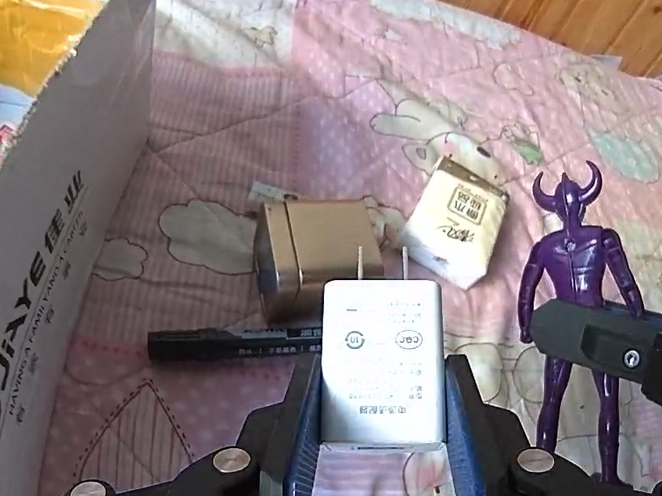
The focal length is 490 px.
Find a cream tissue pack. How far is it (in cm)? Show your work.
Pixel: (461, 222)
Edge pixels: (417, 203), (495, 243)
Size in pixels = √((495 − 417)² + (243 − 203)²) = 88 px
Actual size ≈ 5.3 cm
Distance from the camera = focal length × actual size ÷ size in pixels = 490 × 5.3 ÷ 88 = 29.5 cm
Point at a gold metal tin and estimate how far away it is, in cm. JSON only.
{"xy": [307, 249], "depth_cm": 21.5}
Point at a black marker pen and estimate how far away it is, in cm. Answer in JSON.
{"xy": [228, 343], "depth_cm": 21.3}
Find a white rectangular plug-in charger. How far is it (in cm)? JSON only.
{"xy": [382, 359], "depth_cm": 11.3}
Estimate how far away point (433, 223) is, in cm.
28.1
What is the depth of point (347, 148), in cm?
32.1
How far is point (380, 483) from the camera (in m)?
0.210
